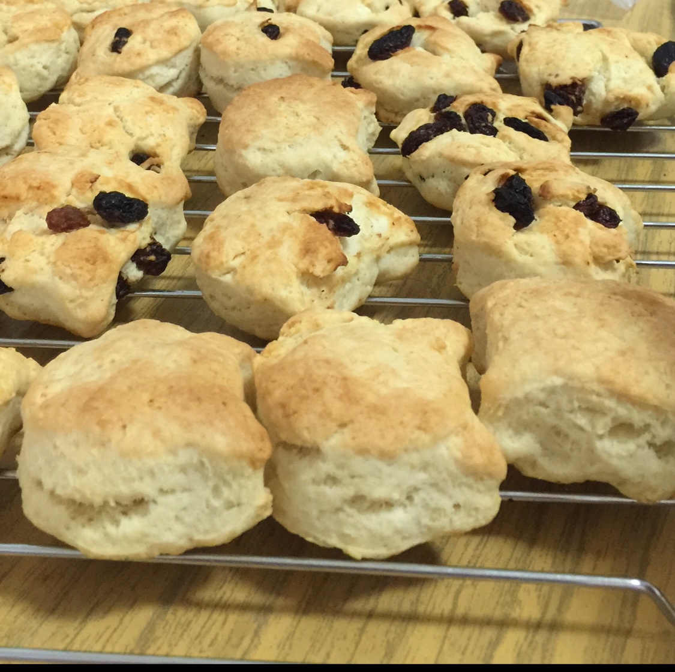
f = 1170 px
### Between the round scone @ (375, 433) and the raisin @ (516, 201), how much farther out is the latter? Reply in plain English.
Around 7.4 centimetres deeper.

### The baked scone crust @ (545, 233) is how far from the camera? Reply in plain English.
The depth is 35.0 centimetres.

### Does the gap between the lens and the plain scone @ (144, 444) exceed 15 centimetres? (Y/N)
Y

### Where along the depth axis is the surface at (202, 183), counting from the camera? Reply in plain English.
Its depth is about 43.3 centimetres.

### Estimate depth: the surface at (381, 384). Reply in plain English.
Close to 29.1 centimetres.

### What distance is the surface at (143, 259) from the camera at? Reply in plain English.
Close to 36.6 centimetres.

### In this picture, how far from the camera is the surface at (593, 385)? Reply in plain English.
Its depth is about 29.1 centimetres.

